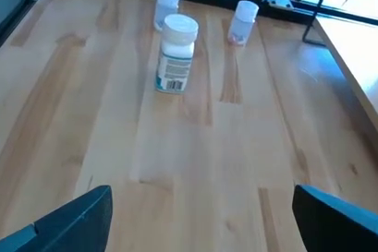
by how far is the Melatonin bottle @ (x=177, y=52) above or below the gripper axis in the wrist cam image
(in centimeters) Looks like 4.2 centimetres up.
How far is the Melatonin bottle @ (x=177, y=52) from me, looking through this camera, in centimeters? It's about 34.1 centimetres away.
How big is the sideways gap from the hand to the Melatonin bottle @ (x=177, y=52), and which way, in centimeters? Just about 1.9 centimetres left.
